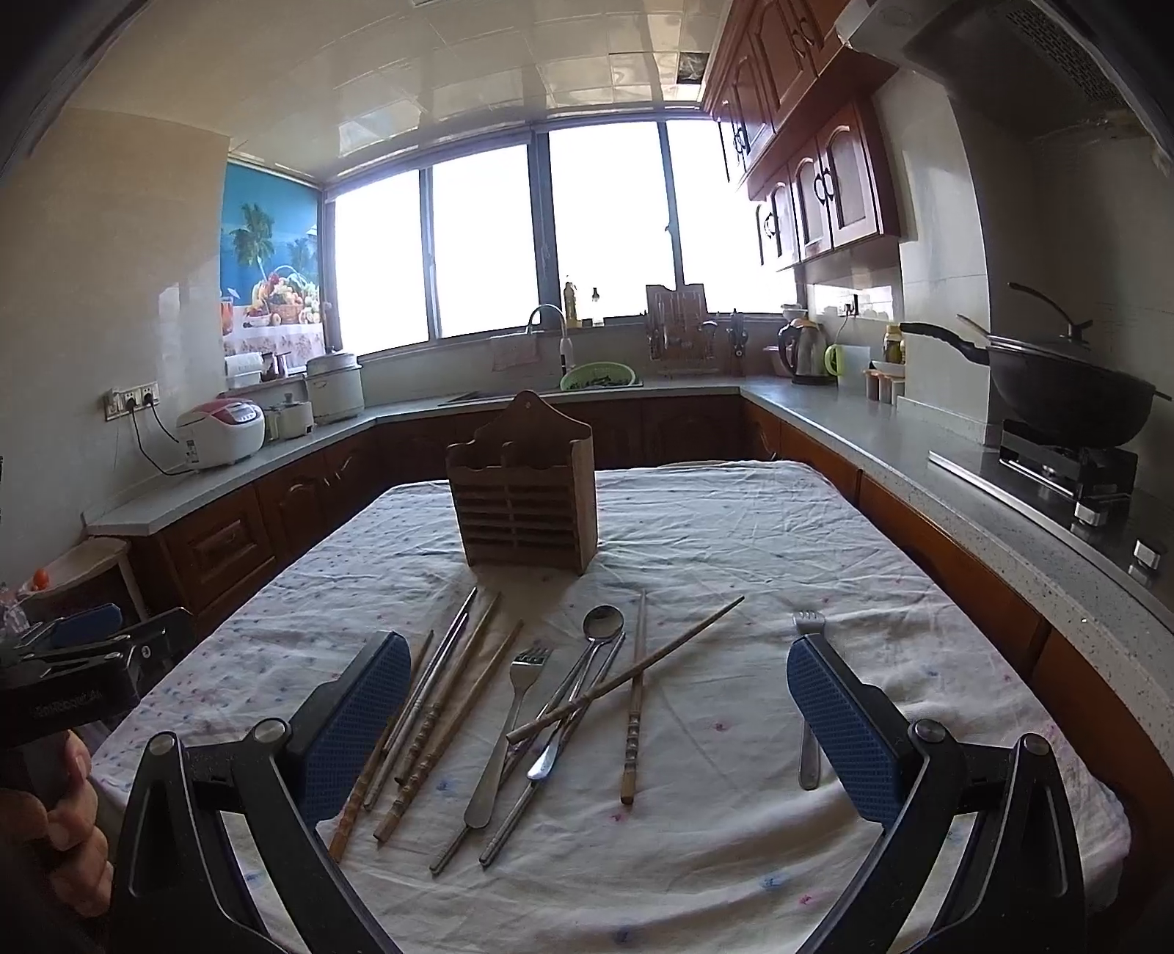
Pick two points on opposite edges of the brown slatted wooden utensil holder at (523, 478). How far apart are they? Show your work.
True span ≈ 19.1 cm
Edge pixels: (516, 396), (526, 564)
Span in pixels = √((526 − 516)² + (564 − 396)²) = 168 px
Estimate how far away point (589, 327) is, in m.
2.031
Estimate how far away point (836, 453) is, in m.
0.775
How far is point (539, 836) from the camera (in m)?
0.194
